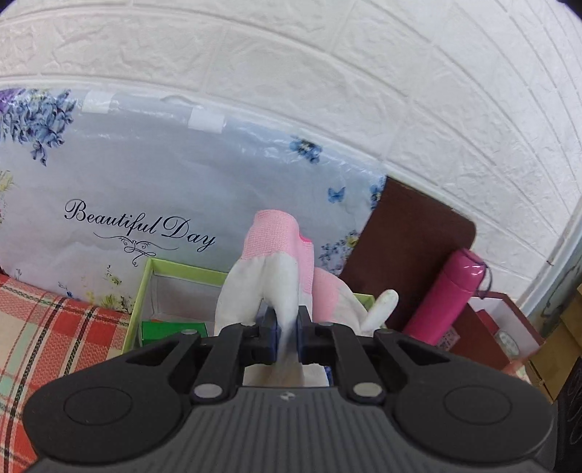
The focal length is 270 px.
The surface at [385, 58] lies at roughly 0.211 m from the camera.
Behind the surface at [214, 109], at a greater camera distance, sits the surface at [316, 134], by 0.036 m.
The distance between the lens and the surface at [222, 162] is 0.227 m.
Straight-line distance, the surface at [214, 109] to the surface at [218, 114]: 0.011 m.
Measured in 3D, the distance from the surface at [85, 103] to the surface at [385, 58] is 0.290 m.
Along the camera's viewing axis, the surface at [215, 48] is 0.186 m out.
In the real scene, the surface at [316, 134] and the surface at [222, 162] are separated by 0.097 m, point to point.
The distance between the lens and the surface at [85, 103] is 0.166 m.
